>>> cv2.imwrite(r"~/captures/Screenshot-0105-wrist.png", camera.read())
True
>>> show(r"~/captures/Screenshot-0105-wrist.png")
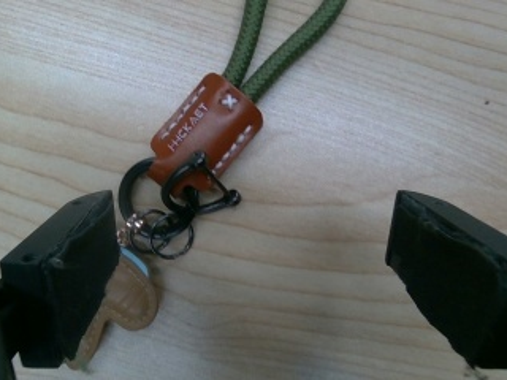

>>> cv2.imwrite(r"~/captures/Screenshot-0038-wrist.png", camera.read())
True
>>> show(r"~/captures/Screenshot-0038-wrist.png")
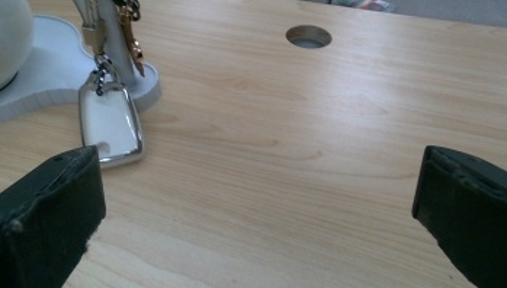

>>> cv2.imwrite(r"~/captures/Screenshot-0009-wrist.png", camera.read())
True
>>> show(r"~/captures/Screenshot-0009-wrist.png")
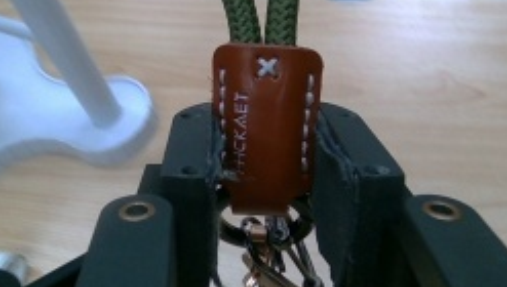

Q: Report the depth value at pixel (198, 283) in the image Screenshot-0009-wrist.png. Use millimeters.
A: Its depth is about 78 mm.
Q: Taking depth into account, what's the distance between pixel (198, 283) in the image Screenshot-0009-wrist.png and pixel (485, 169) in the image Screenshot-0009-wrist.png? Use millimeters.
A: Looks like 203 mm.
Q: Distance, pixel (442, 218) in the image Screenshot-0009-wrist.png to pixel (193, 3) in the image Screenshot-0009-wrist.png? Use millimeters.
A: About 302 mm apart.
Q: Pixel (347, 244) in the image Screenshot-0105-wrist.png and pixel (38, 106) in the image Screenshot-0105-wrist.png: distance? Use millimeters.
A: I get 119 mm.
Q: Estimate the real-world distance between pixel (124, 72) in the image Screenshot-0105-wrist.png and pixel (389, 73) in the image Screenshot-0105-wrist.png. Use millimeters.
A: Around 91 mm, point to point.
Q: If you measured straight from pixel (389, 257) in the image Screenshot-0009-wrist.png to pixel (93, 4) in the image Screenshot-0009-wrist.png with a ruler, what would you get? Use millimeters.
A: About 342 mm, straight-line.
